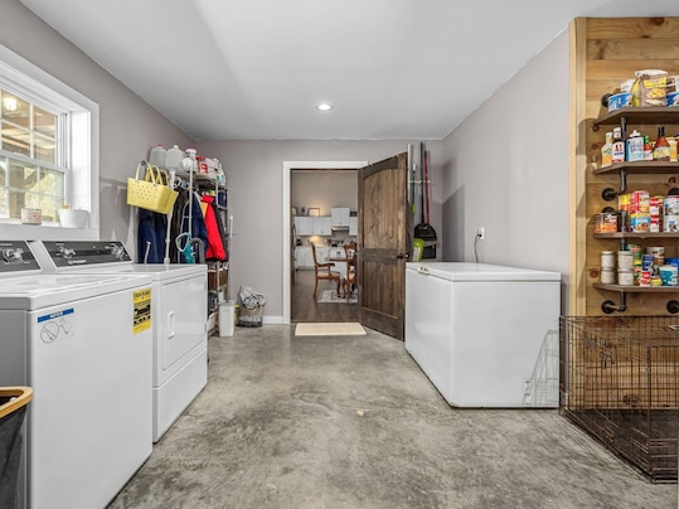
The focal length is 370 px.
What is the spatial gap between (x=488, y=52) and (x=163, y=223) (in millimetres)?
2860

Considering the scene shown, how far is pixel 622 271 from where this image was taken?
2064mm

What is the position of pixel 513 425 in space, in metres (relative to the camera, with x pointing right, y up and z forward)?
(0.94, -0.93, 2.07)

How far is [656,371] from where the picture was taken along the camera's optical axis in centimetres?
222

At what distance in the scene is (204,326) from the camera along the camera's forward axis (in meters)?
2.44

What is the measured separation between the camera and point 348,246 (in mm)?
6811

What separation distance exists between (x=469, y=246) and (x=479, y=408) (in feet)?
6.53

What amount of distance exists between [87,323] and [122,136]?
7.32 feet

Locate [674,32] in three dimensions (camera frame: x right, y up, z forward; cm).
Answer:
(193, 129, 223)

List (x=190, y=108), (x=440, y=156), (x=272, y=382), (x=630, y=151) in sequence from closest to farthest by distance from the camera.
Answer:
1. (x=630, y=151)
2. (x=272, y=382)
3. (x=190, y=108)
4. (x=440, y=156)

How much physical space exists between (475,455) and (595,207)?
5.04 feet

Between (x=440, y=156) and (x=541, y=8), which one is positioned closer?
(x=541, y=8)

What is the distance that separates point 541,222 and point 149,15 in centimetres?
269

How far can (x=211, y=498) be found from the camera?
145cm

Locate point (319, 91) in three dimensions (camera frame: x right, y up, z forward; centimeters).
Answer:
(-18, 138, 312)

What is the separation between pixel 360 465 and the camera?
1675 mm

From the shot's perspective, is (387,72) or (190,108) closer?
(387,72)

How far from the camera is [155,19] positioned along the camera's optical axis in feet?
6.73

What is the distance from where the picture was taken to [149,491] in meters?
1.47

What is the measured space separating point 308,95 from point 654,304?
2.84 m

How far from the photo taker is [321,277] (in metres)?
7.04

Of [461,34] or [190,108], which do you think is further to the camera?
[190,108]

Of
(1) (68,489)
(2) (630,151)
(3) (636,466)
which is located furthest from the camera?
(2) (630,151)
